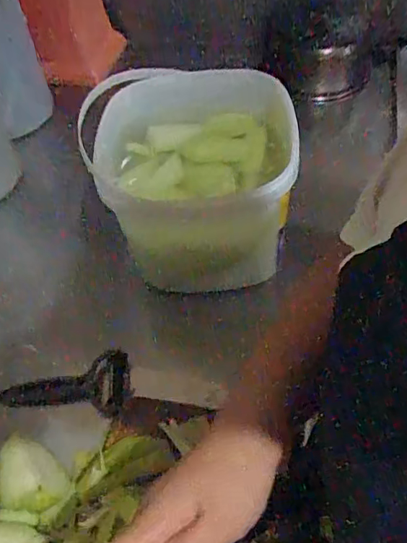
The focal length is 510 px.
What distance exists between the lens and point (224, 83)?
24.92 inches

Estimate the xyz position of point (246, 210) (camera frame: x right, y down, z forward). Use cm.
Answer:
(4.4, -6.1, 52.4)

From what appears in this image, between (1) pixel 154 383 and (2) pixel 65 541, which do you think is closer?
(2) pixel 65 541

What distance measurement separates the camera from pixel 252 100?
65.3 centimetres

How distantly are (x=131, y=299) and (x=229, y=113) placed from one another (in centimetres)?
25.9

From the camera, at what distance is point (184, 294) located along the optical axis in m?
0.633

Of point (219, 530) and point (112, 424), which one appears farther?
point (112, 424)

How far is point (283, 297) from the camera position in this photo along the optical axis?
2.157 ft

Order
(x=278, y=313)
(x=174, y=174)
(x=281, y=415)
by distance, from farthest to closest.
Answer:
(x=278, y=313)
(x=174, y=174)
(x=281, y=415)

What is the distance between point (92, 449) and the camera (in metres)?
0.548

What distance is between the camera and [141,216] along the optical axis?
0.515 m

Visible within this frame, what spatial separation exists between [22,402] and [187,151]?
0.351m

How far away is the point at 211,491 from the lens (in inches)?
9.91

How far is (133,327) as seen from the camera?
689mm

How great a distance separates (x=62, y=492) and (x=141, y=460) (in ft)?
0.266

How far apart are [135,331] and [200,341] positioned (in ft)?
0.301

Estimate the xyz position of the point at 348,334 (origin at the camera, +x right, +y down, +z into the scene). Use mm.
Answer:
(82, 36, 282)

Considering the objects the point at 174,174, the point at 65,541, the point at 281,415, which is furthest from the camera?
the point at 174,174

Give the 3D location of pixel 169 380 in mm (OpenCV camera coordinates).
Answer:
(-51, 162, 734)

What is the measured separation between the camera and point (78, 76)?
3.253 ft

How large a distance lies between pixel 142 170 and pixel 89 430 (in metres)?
0.309

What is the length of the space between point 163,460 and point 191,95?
16.68 inches

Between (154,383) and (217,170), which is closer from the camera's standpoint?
(217,170)
